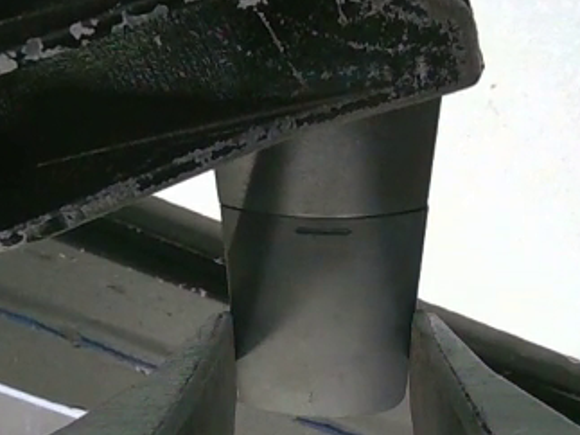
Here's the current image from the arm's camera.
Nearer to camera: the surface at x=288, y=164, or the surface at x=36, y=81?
the surface at x=36, y=81
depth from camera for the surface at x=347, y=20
0.090 metres
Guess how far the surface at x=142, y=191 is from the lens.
0.098 metres
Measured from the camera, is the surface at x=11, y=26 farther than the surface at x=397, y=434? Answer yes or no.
no
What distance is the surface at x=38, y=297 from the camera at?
0.338 metres
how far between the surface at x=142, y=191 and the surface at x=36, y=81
0.020 metres
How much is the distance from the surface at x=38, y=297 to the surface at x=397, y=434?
0.187 metres
